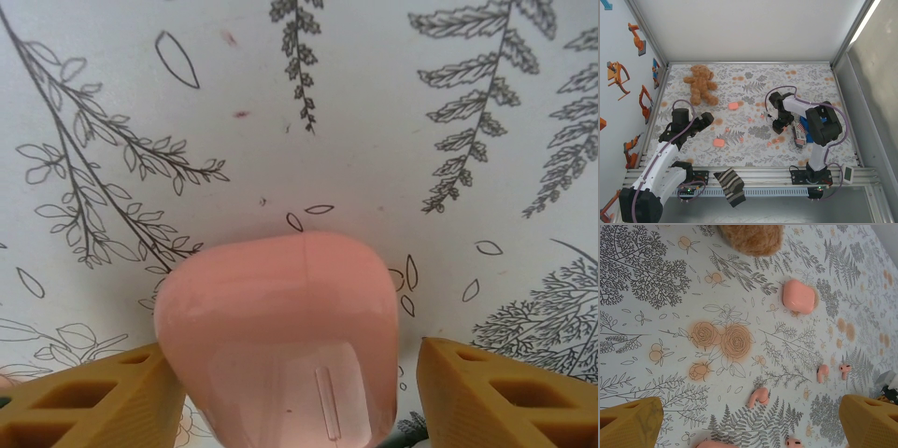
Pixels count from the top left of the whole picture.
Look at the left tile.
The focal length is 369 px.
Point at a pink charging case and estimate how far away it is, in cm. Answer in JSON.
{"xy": [281, 309], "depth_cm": 6.4}
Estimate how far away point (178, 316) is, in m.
0.066
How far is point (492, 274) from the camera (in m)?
0.080
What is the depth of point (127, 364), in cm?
7.7
